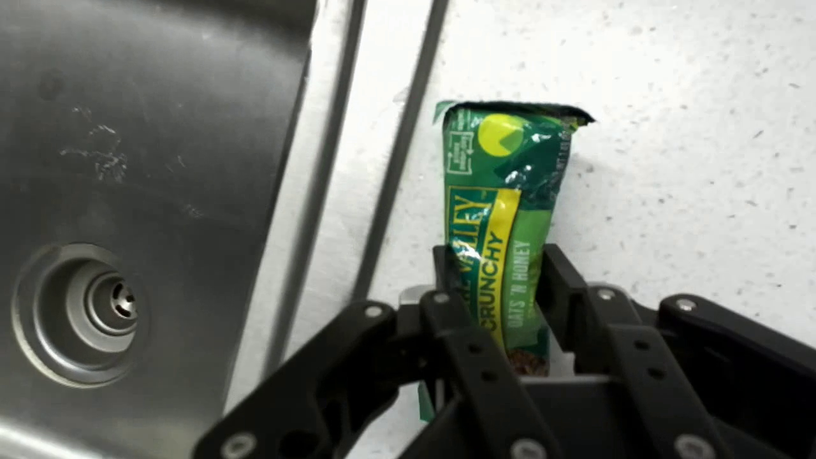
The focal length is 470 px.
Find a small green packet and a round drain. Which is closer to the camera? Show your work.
Small green packet: at (505, 138), depth ≈ 14.3 cm
Round drain: at (78, 310), depth ≈ 39.4 cm
Compare the depths: 14.3 < 39.4
Closer to the camera: small green packet
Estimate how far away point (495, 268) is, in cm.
15.4
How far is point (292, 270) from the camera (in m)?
0.205
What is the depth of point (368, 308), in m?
0.125
